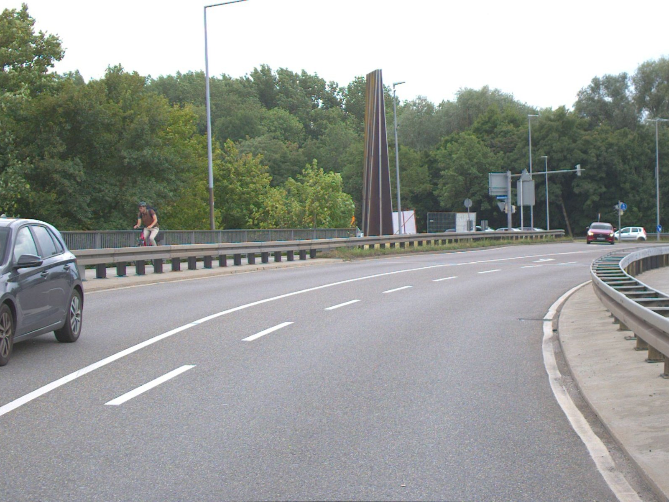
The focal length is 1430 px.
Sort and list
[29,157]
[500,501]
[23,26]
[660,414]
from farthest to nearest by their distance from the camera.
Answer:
[23,26] > [29,157] > [660,414] > [500,501]

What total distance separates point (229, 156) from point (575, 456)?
43.1 m

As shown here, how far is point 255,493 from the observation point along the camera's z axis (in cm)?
782

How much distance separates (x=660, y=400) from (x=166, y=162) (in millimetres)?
37446

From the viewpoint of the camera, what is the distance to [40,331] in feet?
49.2

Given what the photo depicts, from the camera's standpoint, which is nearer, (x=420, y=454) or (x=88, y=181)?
(x=420, y=454)

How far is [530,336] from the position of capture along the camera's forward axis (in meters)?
18.3

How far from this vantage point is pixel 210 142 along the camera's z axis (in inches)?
1982

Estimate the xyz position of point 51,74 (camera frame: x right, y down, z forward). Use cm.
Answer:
(-976, -604, 4936)

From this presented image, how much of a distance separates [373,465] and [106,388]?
4.06 m

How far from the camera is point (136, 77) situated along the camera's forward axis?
52.1 m

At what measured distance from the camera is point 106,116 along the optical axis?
152 feet

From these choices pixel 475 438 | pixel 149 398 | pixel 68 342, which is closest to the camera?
pixel 475 438

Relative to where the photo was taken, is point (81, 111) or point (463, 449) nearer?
point (463, 449)

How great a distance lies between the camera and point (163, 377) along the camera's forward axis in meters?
13.2

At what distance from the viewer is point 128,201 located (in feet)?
166

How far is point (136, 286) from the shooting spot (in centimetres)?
2752

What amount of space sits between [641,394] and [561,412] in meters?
0.93

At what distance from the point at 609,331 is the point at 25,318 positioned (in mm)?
7332

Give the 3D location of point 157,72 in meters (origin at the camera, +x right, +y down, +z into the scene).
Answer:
(-6.49, -6.47, 52.44)

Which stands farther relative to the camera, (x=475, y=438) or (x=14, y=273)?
(x=14, y=273)

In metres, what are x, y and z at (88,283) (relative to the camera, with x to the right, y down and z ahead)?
(-2.85, 0.37, 16.61)

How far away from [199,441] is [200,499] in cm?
200
